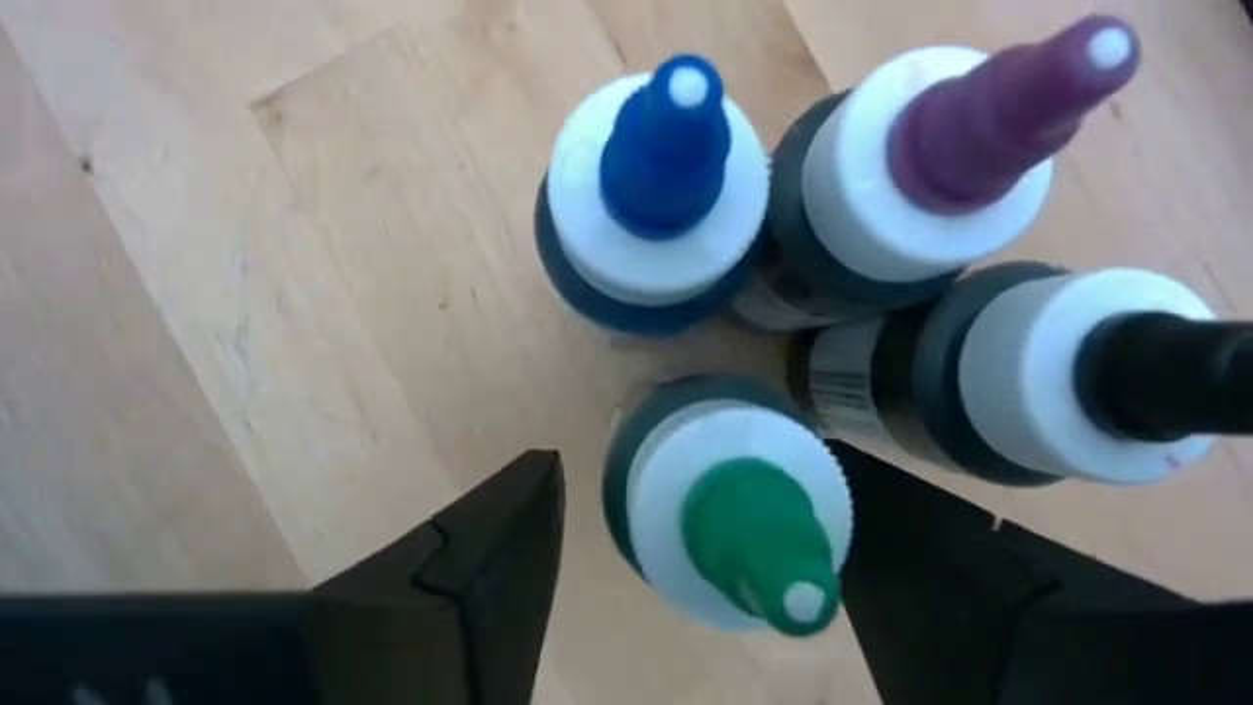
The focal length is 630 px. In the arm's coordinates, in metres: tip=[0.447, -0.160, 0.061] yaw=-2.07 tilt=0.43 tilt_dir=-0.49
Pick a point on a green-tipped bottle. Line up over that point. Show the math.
Green-tipped bottle: at (735, 514)
Spot straight below the gripper: (693, 461)
Offset right in the image ≈ 0.000 m
Offset up in the image ≈ -0.001 m
Image right, in the arm's axes = (cos(yaw), sin(yaw)) = (cos(-2.07), sin(-2.07)) = (-0.479, -0.878)
Image up, in the arm's axes = (-sin(yaw), cos(yaw)) = (0.878, -0.479)
Move = offset right × image right + offset up × image up = 0.000 × (-0.479, -0.878) + (-0.001) × (0.878, -0.479) = (-0.001, 0.000) m
New position = tip + move = (0.447, -0.160) + (-0.001, 0.000) = (0.446, -0.160) m
Length of the move = √((-0.001)² + 0.000²) = 0.001 m
Already lined up (within 0.02 m)? 0.001 < 0.02, so yes
